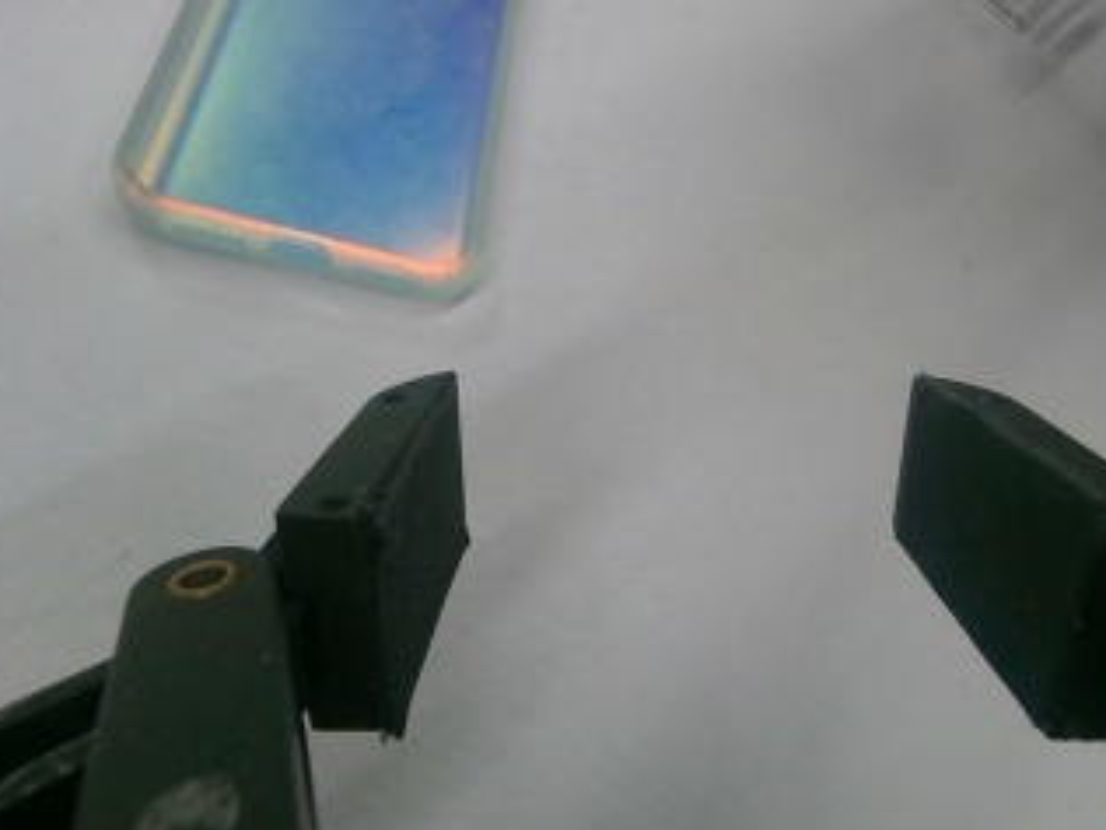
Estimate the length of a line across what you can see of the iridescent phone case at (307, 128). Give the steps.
Actual size ~ 7.8 cm
Edge pixels: (137, 106), (491, 152)
Apparent size = sqrt((491 - 137)**2 + (152 - 106)**2) = 357 px
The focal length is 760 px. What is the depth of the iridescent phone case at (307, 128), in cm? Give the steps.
Depth = focal length * actual size / apparent size = 760 * 7.8 / 357 = 16.6 cm
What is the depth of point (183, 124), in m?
0.17
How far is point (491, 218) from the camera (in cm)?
18.2
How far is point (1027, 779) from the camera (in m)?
0.17
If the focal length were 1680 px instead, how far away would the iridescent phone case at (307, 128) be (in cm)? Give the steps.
Depth = focal length * actual size / apparent size = 1680 * 7.8 / 357 = 36.7 cm
